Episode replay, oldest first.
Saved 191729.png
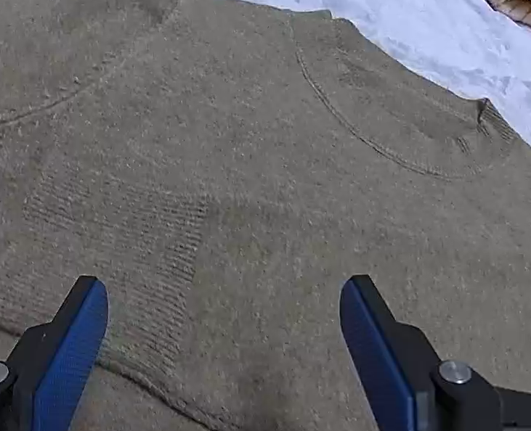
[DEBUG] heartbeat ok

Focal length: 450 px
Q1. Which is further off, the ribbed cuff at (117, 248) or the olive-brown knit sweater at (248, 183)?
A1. the olive-brown knit sweater

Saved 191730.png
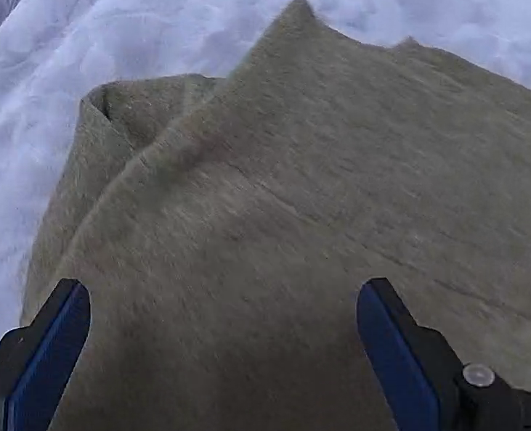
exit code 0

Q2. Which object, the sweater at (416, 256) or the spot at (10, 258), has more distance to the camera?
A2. the spot at (10, 258)

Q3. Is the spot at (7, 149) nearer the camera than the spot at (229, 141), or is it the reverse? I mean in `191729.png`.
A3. the spot at (7, 149)

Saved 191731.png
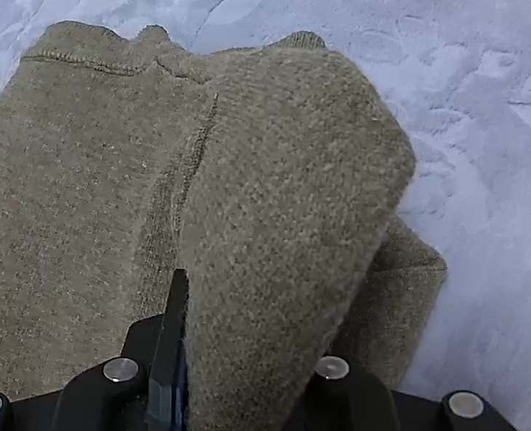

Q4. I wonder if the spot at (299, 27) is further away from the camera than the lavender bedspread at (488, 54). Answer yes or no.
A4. yes

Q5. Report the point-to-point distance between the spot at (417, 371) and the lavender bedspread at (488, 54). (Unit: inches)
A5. 4.8 in

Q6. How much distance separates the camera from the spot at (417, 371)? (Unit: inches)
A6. 5.4 in

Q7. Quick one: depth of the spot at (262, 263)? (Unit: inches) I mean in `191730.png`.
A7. 6.6 in

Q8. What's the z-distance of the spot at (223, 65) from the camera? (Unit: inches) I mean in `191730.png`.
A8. 7.7 in

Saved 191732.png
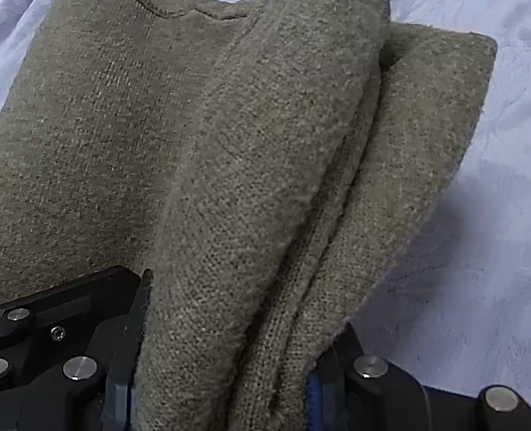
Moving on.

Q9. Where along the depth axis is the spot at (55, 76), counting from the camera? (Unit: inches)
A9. 6.6 in

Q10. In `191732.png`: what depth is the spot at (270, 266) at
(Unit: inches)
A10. 3.7 in

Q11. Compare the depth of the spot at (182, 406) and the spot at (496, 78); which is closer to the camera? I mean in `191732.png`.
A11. the spot at (182, 406)

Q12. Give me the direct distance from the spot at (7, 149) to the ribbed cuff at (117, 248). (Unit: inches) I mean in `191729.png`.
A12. 2.8 in

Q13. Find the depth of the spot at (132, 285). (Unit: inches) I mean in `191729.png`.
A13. 6.7 in

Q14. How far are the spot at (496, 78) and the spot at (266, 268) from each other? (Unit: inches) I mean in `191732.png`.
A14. 8.2 in

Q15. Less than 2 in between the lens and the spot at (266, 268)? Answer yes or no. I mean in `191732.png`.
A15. no

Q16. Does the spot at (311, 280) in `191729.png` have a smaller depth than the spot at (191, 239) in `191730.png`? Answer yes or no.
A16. no

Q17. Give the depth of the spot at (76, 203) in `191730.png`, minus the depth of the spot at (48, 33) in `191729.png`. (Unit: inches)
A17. -1.5 in

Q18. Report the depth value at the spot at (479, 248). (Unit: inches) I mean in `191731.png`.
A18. 5.6 in

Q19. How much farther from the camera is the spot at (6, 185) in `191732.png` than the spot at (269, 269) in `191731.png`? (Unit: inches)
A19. 2.4 in

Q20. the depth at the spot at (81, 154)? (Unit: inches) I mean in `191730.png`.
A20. 7.2 in

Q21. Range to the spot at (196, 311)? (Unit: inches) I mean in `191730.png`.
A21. 6.5 in

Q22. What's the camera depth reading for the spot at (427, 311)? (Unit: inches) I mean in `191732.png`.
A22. 7.5 in

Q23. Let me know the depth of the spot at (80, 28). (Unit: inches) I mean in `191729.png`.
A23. 8.9 in

